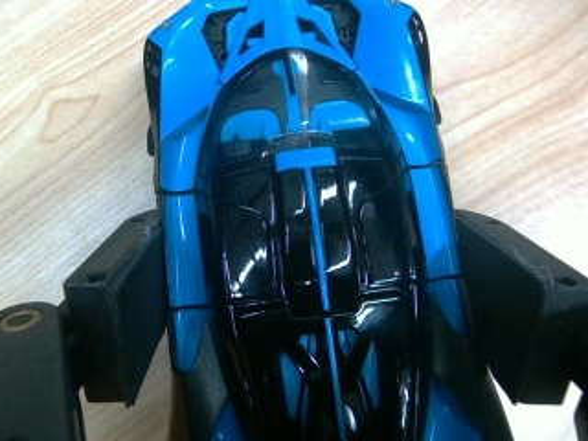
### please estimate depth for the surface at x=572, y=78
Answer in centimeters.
about 12.3 centimeters

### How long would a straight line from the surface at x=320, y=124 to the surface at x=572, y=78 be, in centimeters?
about 9.0 centimeters

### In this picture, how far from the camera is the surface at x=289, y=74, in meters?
about 0.084 meters

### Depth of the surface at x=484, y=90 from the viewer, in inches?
about 4.8 inches

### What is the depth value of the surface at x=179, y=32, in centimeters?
about 8.8 centimeters

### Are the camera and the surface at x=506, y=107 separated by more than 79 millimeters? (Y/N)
Y

